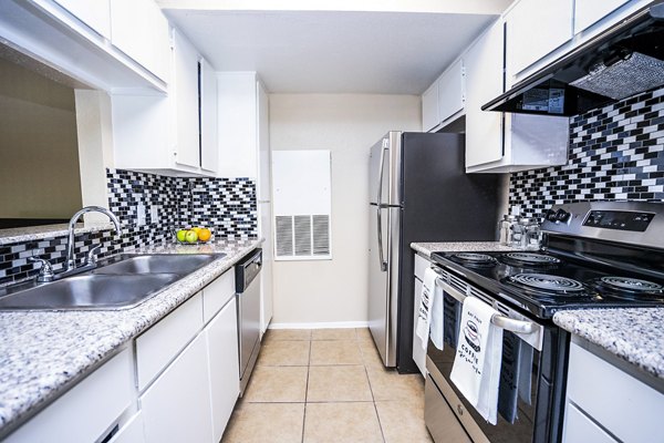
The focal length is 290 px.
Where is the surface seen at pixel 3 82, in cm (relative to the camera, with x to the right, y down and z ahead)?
(-136, -58, 122)

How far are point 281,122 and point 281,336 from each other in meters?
1.96

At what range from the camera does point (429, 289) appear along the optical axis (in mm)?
1449

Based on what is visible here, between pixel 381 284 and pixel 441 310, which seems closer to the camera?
pixel 441 310

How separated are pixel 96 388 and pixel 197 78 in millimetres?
1853

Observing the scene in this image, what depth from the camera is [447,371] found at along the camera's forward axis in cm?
133

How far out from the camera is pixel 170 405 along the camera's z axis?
954 mm

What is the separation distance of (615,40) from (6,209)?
232 centimetres

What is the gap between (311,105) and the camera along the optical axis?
8.96ft

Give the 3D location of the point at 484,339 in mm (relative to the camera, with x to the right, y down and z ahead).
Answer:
(495, 384, 957)

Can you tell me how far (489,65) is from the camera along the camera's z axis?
1.63 meters

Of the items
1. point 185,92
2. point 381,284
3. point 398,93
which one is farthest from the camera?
point 398,93

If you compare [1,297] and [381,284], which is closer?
[1,297]

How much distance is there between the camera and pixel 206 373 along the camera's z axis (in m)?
1.24

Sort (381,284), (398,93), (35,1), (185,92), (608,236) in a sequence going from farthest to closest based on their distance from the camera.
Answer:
(398,93)
(381,284)
(185,92)
(608,236)
(35,1)

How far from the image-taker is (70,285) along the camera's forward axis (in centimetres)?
113

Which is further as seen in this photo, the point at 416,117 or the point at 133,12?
the point at 416,117

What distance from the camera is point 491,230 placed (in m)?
2.01

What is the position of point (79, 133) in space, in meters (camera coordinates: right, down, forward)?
(-1.32, -0.46, 1.53)

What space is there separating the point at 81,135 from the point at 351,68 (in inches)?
68.2

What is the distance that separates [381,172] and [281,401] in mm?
1645

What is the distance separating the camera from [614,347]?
598 millimetres

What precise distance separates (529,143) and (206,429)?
1990mm
